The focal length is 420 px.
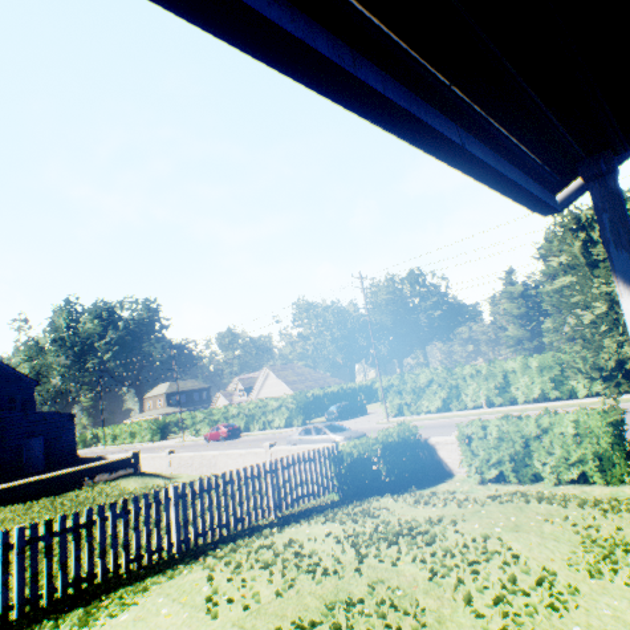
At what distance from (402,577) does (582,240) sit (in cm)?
862

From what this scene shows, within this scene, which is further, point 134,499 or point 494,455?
point 494,455

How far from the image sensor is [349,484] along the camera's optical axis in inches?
456

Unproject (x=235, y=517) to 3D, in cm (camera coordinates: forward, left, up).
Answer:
(924, 165, -434)

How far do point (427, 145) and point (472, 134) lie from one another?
16.7 inches

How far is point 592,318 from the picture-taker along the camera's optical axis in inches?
365

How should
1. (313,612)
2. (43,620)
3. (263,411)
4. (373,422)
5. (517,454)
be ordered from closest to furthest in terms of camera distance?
1. (313,612)
2. (43,620)
3. (517,454)
4. (373,422)
5. (263,411)

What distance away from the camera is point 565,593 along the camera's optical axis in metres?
4.80

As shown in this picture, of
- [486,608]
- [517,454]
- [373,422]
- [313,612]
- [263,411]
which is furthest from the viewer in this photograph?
[263,411]

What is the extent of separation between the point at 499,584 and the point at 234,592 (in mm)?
3427

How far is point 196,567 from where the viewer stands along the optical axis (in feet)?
23.4

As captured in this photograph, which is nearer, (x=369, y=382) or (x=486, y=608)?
(x=486, y=608)

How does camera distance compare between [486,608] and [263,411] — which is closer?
[486,608]

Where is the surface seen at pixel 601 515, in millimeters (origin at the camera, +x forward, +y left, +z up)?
(6935, -4939, -3442)

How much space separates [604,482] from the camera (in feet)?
31.6

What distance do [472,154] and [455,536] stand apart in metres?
6.17

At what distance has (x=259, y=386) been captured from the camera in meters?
63.1

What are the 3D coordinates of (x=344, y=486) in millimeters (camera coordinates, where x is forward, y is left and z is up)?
(12628, -930, -5102)

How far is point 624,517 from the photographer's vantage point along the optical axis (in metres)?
6.73

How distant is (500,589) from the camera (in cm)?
487

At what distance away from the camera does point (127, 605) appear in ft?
19.8

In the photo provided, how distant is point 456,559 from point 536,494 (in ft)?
14.3

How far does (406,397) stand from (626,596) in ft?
96.3
